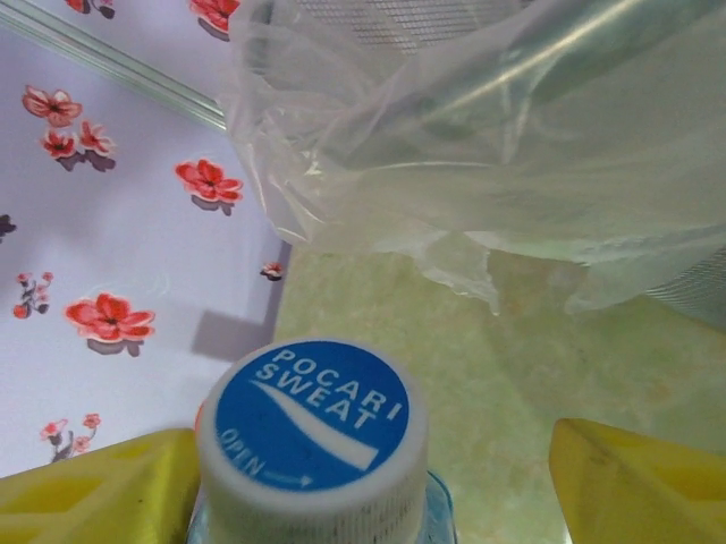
**Camera-to-spot at (183,74) range?**
70cm

**What depth would a depth sensor at the camera report for the spot at (495,411)?**
35cm

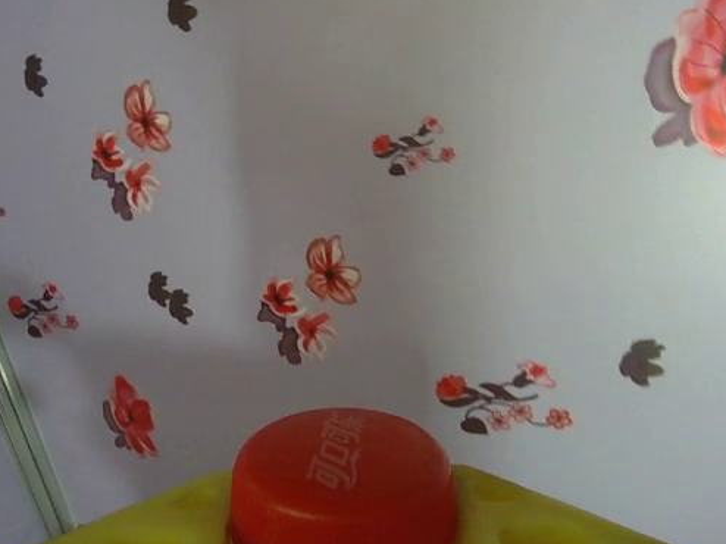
**Camera-to-spot at (75,149) range?**
60cm

**What depth would a depth sensor at the camera report for the spot at (560,44)?**
42cm

